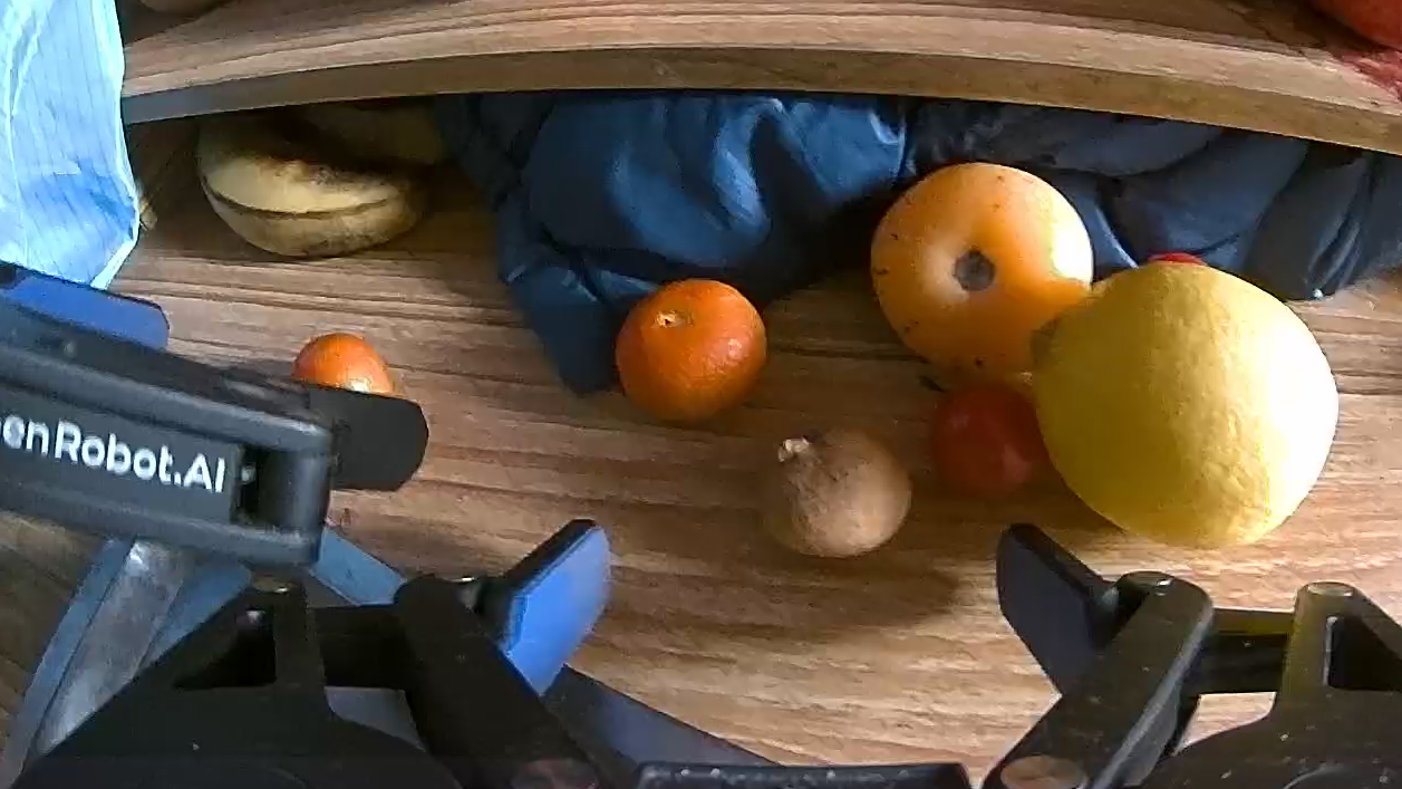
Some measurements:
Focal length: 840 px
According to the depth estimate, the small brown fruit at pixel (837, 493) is 0.15 meters from the camera.
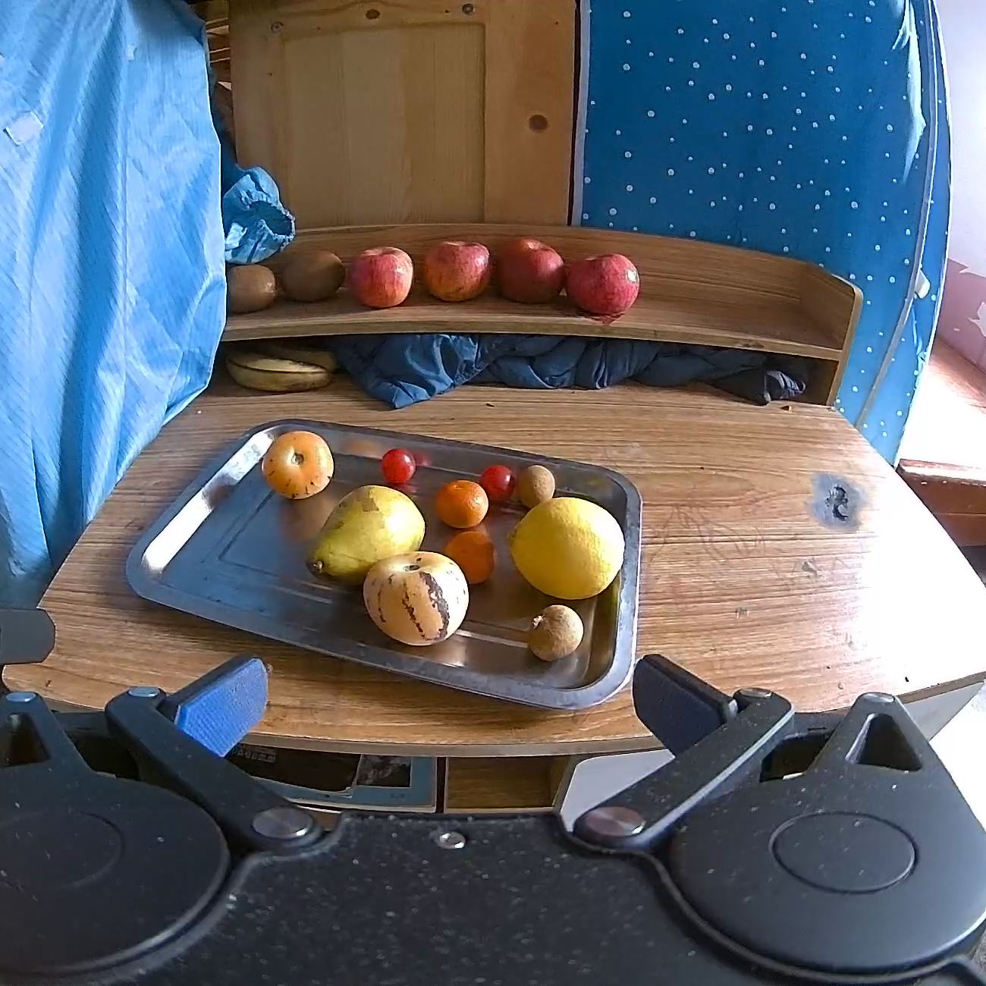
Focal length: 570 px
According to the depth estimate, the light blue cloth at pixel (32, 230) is 0.27 meters from the camera.
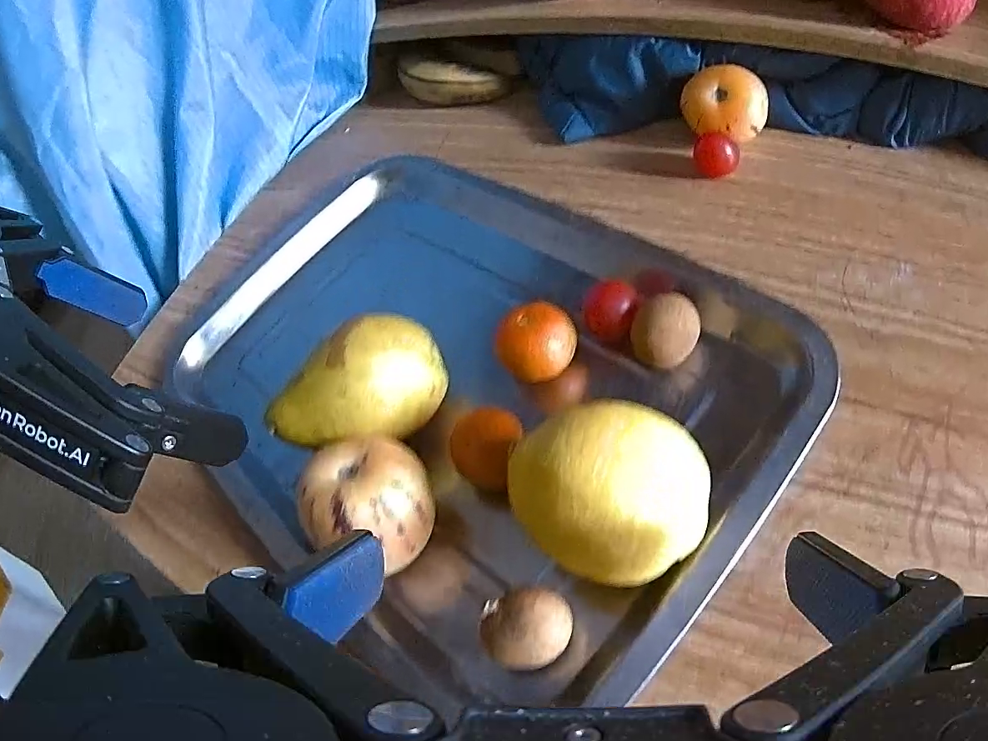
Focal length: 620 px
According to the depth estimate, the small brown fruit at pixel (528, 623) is 0.18 meters from the camera.
